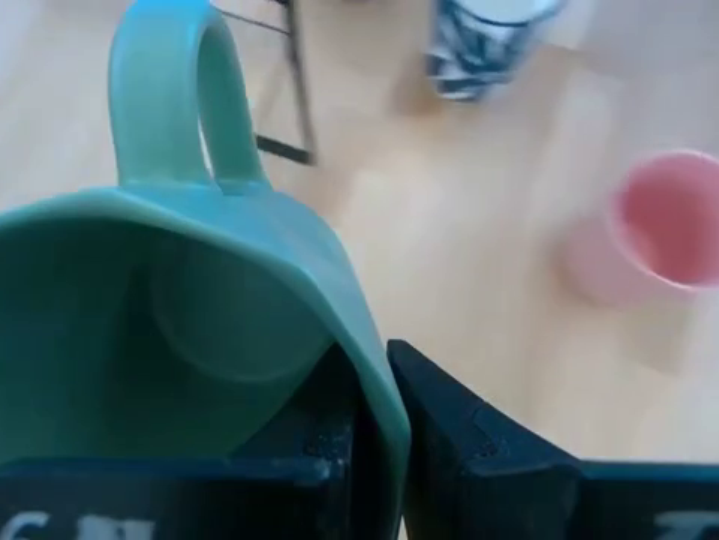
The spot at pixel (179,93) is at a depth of 8.3 cm.
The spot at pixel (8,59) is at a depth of 42.4 cm.
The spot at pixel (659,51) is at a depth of 44.8 cm.
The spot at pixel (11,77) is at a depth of 41.9 cm.
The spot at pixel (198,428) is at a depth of 13.1 cm.
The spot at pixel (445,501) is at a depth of 6.5 cm.
